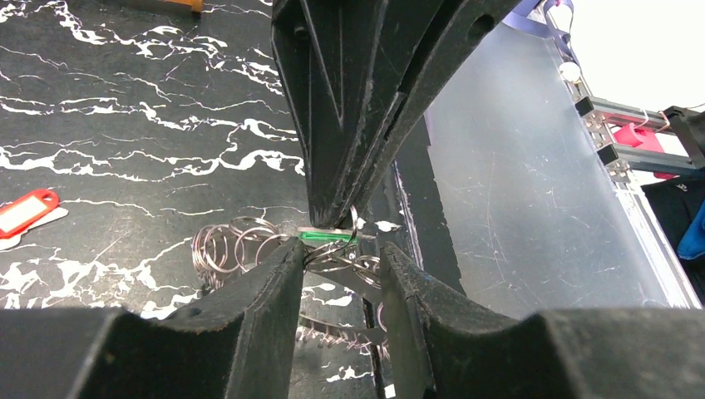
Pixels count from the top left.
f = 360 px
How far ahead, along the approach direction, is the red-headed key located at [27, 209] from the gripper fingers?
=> Around 0.089 meters
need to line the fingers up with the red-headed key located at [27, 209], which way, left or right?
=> Left
